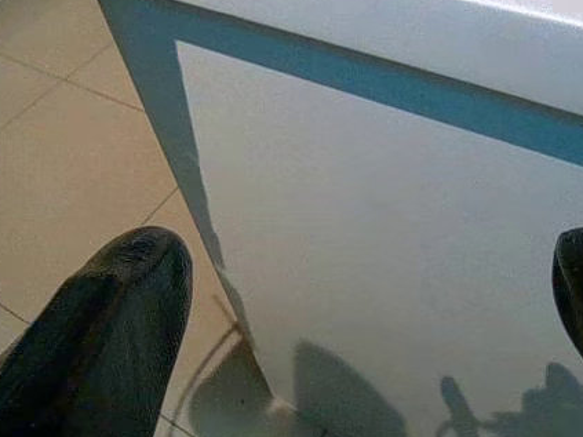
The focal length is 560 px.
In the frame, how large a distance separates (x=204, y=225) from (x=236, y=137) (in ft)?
0.542

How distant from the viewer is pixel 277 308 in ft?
1.838

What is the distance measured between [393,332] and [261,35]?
0.264 m

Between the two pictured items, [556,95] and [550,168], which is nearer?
[556,95]

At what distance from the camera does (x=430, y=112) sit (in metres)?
0.242

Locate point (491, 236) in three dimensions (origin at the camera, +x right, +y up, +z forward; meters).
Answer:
(0.103, -0.009, 0.282)

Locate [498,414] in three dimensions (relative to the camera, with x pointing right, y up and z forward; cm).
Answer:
(16.6, -15.7, 44.0)

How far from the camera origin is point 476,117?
0.229m

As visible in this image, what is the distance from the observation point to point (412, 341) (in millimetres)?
432

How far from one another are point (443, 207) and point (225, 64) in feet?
0.464

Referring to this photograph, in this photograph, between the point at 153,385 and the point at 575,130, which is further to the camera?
the point at 575,130

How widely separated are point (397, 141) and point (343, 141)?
35 mm

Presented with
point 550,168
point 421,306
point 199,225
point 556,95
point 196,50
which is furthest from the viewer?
point 199,225

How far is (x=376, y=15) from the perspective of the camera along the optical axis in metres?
0.211

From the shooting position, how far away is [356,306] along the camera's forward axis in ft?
1.460

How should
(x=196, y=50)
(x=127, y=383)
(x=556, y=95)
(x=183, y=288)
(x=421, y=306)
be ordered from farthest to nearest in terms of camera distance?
(x=421, y=306) → (x=196, y=50) → (x=556, y=95) → (x=183, y=288) → (x=127, y=383)

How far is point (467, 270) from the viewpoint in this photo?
31.6 centimetres

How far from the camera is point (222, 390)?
89.2 centimetres

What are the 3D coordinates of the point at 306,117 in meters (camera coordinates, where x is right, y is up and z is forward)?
(0.008, 0.054, 0.299)

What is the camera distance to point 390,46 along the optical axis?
0.215 meters

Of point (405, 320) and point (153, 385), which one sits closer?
point (153, 385)

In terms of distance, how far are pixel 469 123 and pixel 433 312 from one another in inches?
6.98

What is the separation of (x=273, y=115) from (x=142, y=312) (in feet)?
0.805
